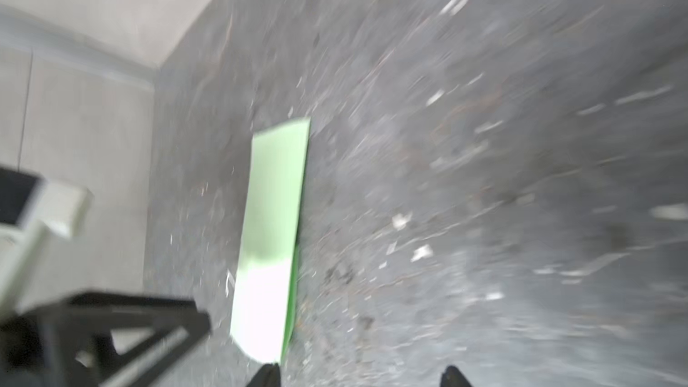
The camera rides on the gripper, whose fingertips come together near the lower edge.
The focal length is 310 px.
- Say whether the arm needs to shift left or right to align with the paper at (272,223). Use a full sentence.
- Horizontally, the paper at (272,223) is offset from the gripper to the left.
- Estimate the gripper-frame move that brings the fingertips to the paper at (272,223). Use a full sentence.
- Using the gripper's own axes, the move from the fingertips to the paper at (272,223) is 8.2 cm to the left, 6.2 cm down and 19.8 cm forward.
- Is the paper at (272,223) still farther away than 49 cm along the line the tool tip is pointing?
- No
